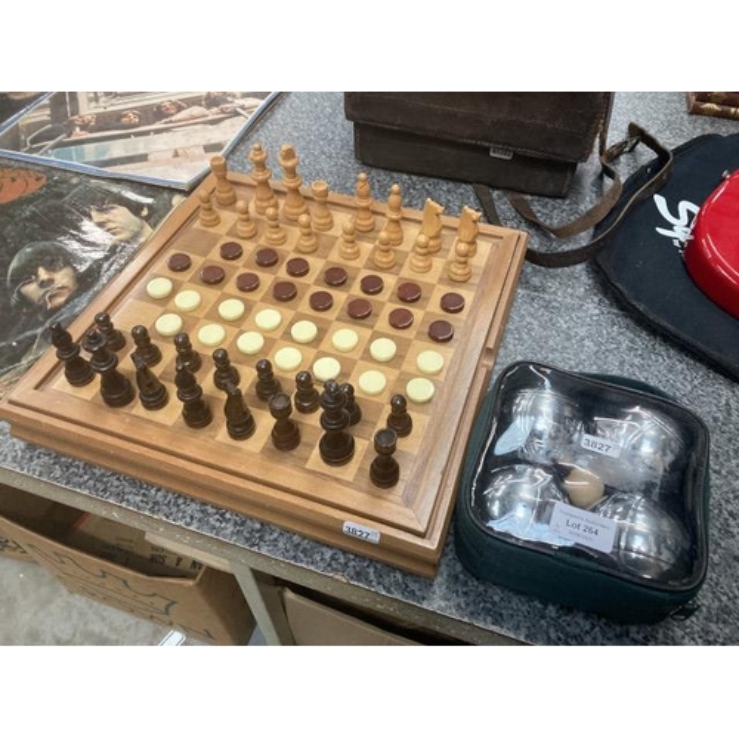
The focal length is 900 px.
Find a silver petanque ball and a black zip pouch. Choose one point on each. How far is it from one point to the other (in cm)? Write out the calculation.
Silver petanque ball: pixel (648, 537), depth ≈ 60.5 cm
Black zip pouch: pixel (587, 492), depth ≈ 63.3 cm
Offset across the image ≈ 4.2 cm
Depth offset = 63.3 - 60.5 = 2.8 cm
Straight-line distance = √(offset across the image² + depth offset²) = √(4.2² + 2.8²) = 5.0 cm
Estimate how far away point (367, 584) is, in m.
0.657
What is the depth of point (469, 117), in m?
0.854
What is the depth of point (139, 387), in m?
0.695
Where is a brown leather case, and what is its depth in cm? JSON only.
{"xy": [481, 133], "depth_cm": 86.2}
